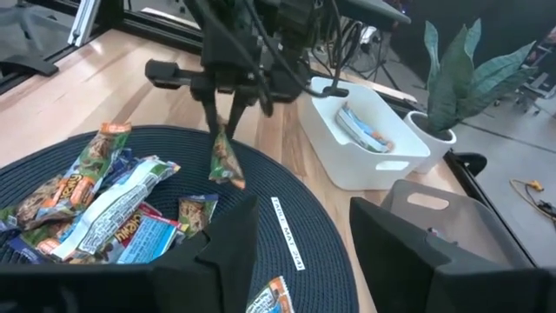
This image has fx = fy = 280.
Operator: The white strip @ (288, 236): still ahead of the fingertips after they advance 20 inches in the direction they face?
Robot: No.
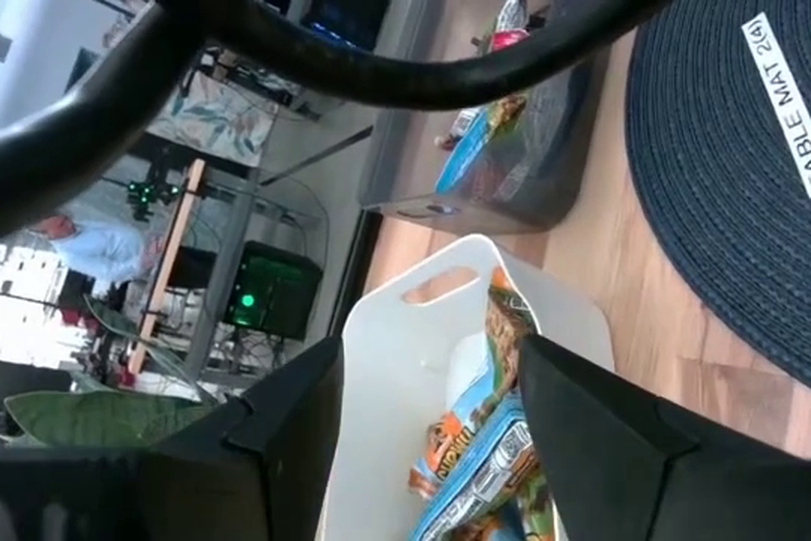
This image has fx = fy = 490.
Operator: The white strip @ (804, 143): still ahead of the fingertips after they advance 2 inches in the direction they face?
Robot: Yes.
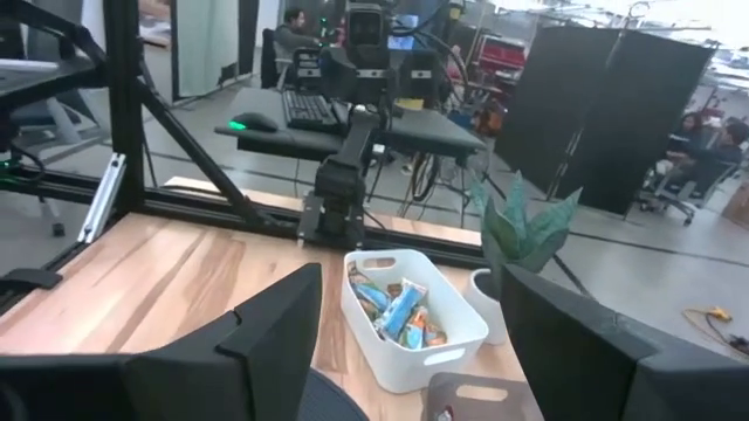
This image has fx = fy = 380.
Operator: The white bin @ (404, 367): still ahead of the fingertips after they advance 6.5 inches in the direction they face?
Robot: Yes.
